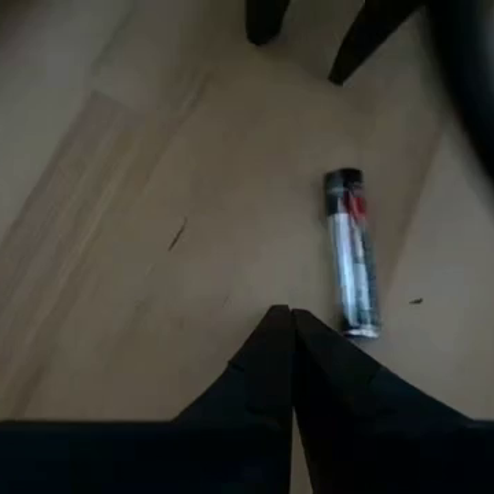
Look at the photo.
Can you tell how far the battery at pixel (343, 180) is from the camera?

10.8 centimeters

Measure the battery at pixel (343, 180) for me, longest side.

4.0 centimeters

